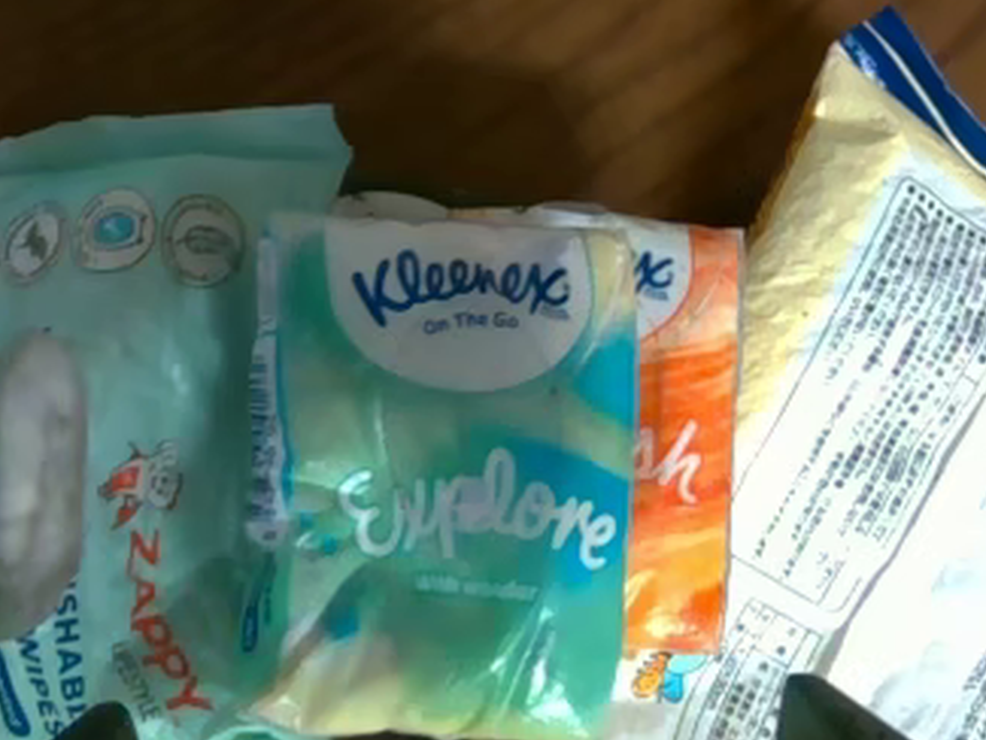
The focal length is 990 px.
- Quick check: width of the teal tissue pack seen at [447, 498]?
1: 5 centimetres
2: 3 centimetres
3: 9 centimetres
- 1
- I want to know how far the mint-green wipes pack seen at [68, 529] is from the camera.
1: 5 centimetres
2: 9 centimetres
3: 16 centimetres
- 3
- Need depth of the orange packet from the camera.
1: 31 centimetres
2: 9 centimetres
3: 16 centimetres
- 3
